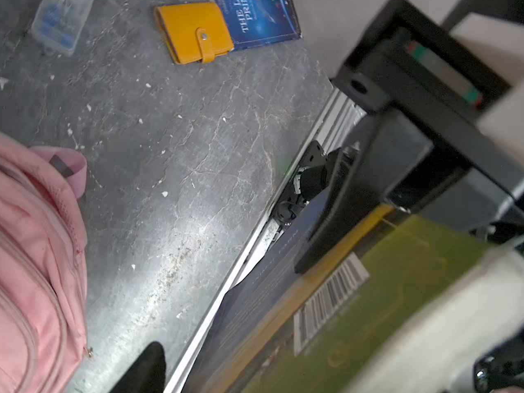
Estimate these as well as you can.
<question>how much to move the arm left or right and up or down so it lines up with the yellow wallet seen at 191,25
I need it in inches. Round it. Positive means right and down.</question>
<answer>(-3, -5)</answer>
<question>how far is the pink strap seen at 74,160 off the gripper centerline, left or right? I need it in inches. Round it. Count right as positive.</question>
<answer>-8</answer>
